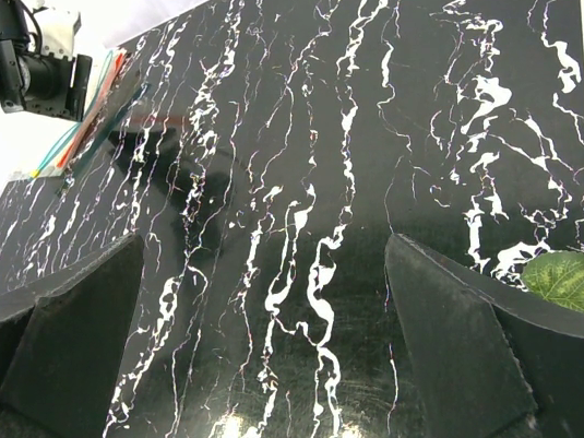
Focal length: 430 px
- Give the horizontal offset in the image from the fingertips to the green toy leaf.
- 17.2 centimeters to the right
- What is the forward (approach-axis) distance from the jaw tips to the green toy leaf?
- Approximately 3.5 centimeters
